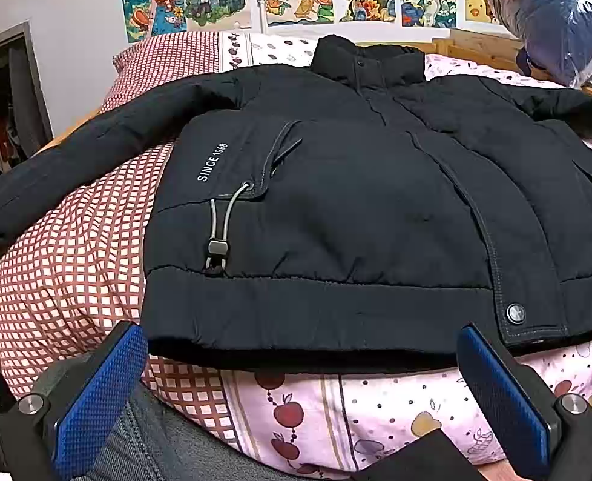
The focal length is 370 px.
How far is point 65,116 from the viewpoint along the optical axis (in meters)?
1.36

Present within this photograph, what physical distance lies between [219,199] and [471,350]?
17.0 centimetres

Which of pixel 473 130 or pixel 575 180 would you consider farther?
pixel 473 130

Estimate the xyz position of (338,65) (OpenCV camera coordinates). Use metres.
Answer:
(0.079, -0.323, 0.640)

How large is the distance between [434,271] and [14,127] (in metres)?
2.02

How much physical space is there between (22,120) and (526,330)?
1.91m

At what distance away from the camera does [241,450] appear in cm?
22.0

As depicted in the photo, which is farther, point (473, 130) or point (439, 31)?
point (439, 31)

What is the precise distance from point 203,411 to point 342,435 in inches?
3.56

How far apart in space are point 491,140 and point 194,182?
0.31 metres

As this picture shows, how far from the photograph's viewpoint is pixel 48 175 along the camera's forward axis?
1.048ft

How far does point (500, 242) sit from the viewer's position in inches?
8.99

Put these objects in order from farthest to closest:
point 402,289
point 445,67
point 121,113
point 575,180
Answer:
point 445,67
point 121,113
point 575,180
point 402,289

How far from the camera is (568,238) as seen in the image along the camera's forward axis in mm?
234

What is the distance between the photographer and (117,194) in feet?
1.00

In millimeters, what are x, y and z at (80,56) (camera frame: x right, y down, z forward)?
(-902, -747, 1226)

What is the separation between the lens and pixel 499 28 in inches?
50.94

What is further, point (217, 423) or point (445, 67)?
point (445, 67)

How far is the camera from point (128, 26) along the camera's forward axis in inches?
46.91

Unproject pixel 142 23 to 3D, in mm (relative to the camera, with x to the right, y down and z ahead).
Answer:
(-606, -835, 1193)

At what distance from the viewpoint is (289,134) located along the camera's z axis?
0.978 ft

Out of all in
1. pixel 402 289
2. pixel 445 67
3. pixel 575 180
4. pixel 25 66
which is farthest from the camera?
pixel 25 66

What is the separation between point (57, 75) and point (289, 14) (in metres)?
1.01
